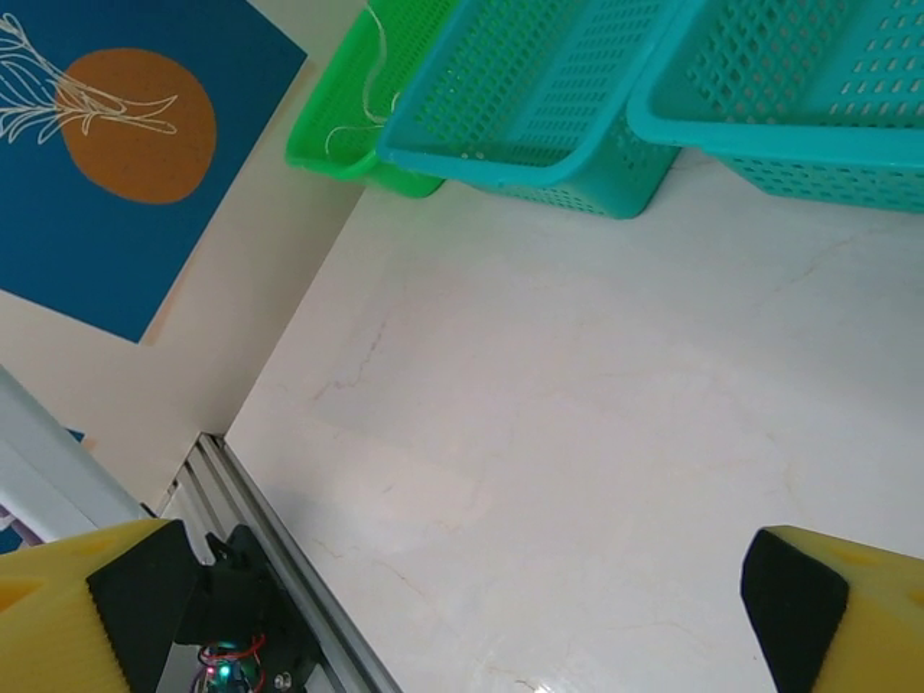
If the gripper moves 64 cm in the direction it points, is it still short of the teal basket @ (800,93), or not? No.
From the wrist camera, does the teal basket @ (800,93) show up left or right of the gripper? right
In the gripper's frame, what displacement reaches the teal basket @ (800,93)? 20.5 cm to the right / 5.6 cm up / 31.1 cm forward.
